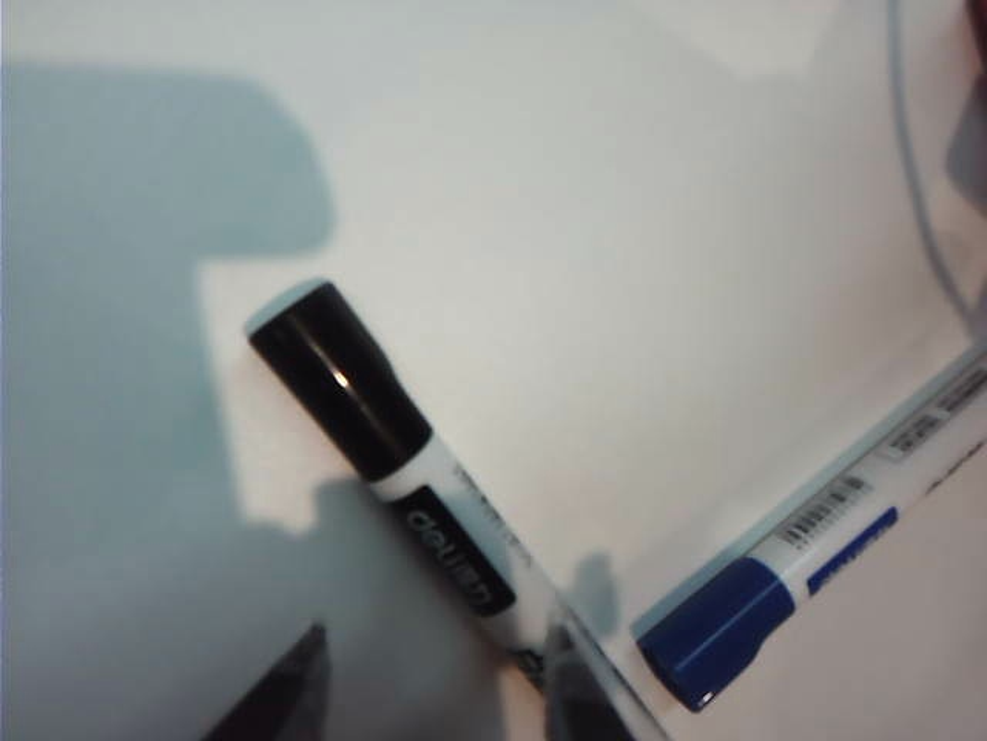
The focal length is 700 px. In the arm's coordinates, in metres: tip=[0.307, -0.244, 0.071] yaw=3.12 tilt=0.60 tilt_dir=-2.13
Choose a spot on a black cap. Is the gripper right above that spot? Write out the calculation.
Black cap: pixel (316, 343)
Spot straight below the gripper: (391, 578)
Offset right in the image: about -0.016 m
Offset up in the image: about 0.042 m
Image right, in the arm's axes = (cos(yaw), sin(yaw)) = (cos(3.12), sin(3.12)) = (-1.000, 0.022)
Image up, in the arm's axes = (-sin(yaw), cos(yaw)) = (-0.022, -1.000)
Move = offset right * image right + offset up * image up = -0.016 * (-1.000, 0.022) + 0.042 * (-0.022, -1.000) = (0.015, -0.042) m
Target = tip + move = (0.307, -0.244) + (0.015, -0.042) = (0.322, -0.286) m
Distance to move = sqrt(0.015^2 + (-0.042)^2) = 0.045 m
Lined up (within 0.02 m)? 0.045 >= 0.02, so no
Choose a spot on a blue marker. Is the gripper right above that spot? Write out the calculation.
Blue marker: pixel (711, 636)
Spot straight below the gripper: (391, 578)
Offset right in the image: about 0.064 m
Offset up in the image: about -0.015 m
Image right, in the arm's axes = (cos(yaw), sin(yaw)) = (cos(3.12), sin(3.12)) = (-1.000, 0.022)
Image up, in the arm's axes = (-sin(yaw), cos(yaw)) = (-0.022, -1.000)
Move = offset right * image right + offset up * image up = 0.064 * (-1.000, 0.022) + (-0.015) * (-0.022, -1.000) = (-0.064, 0.016) m
Target = tip + move = (0.307, -0.244) + (-0.064, 0.016) = (0.243, -0.228) m
Distance to move = sqrt((-0.064)^2 + 0.016^2) = 0.066 m
Lined up (within 0.02 m)? 0.066 >= 0.02, so no
